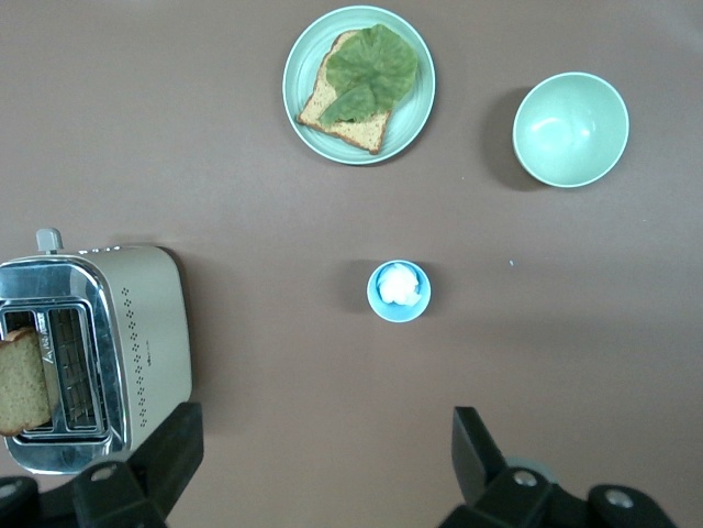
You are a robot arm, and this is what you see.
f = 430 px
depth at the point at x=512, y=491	10 cm
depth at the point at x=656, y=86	54 cm
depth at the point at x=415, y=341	61 cm
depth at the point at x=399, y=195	59 cm
